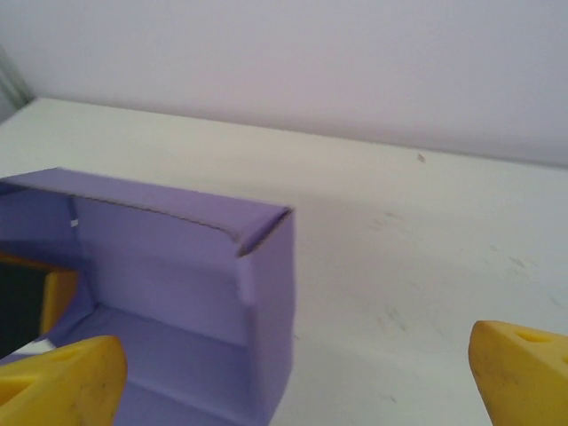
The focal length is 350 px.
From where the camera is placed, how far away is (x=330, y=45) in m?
0.43

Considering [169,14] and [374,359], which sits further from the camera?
[169,14]

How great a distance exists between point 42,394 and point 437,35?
1.461 feet

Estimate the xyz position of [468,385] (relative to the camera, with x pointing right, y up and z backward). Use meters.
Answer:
(0.164, -0.156, -0.308)

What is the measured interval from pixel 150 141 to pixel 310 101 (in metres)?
0.28

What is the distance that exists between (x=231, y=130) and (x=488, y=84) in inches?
14.89

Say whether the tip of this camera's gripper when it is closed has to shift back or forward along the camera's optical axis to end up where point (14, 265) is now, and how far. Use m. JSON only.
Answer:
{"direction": "forward", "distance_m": 0.076}

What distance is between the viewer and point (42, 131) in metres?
0.62

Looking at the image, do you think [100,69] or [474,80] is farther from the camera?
[100,69]

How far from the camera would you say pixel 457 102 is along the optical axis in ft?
1.41

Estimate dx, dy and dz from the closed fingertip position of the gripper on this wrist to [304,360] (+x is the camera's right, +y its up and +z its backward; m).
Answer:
(0.017, -0.108, -0.240)

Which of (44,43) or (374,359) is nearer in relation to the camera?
(374,359)

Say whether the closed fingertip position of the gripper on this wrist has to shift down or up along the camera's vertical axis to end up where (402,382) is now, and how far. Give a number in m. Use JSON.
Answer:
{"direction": "down", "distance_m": 0.119}

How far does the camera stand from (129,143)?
58.3 cm

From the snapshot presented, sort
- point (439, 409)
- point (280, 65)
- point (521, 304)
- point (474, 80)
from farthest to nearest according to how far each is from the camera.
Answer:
point (280, 65) > point (474, 80) > point (521, 304) > point (439, 409)

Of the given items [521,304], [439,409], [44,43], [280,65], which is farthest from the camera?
[44,43]

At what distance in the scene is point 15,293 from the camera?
17.2 cm

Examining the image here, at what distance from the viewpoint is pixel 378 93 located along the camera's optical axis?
46.0 cm

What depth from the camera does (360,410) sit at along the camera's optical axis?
302mm

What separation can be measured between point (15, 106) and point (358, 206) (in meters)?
0.69

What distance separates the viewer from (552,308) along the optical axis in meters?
0.35

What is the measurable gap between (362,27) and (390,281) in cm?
29.5

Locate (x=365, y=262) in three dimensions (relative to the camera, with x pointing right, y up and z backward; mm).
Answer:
(92, -58, -401)

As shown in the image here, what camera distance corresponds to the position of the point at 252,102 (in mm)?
549

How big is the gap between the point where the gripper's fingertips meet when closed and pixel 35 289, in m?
0.16

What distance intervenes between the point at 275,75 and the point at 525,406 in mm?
490

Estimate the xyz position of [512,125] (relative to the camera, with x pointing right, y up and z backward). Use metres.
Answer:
(0.282, 0.108, -0.427)
